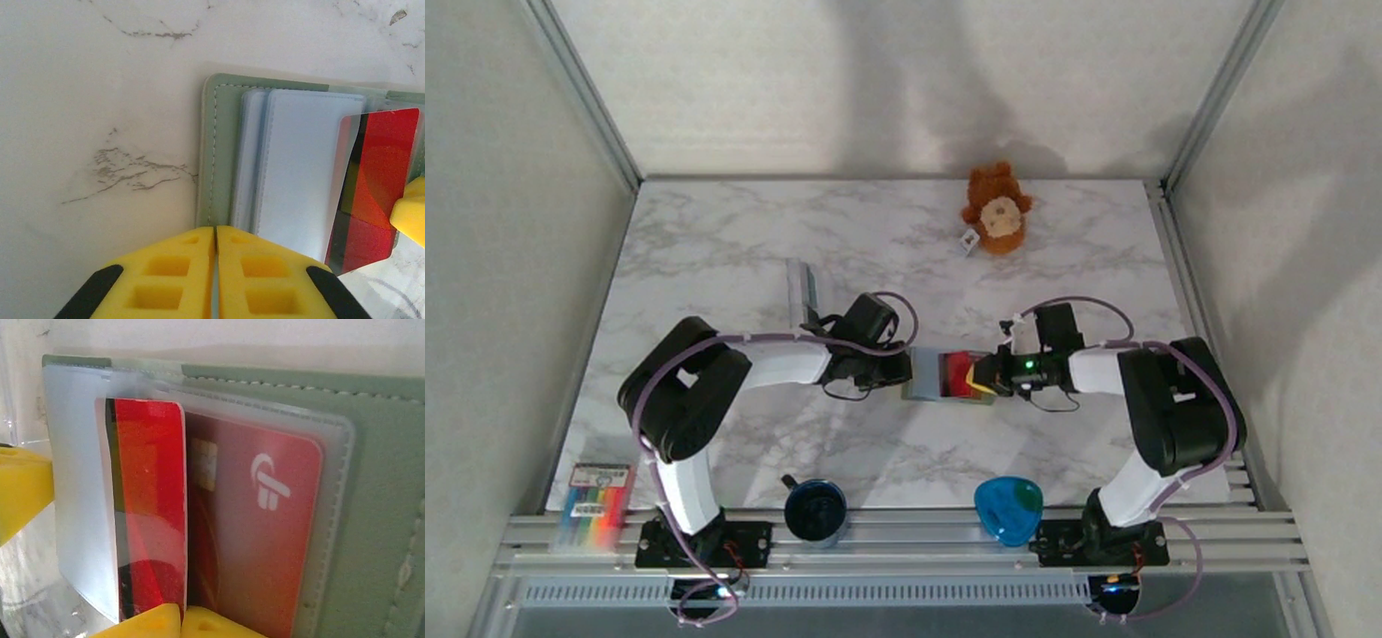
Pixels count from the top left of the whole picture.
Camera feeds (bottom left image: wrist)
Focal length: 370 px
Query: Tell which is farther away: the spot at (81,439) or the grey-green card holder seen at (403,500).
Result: the spot at (81,439)
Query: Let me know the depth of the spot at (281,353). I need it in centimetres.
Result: approximately 7.3 cm
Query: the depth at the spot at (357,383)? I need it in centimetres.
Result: approximately 6.3 cm
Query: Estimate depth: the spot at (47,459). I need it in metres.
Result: approximately 0.169 m
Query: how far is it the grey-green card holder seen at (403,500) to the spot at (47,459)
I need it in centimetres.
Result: approximately 15.3 cm
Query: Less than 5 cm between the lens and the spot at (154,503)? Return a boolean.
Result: false
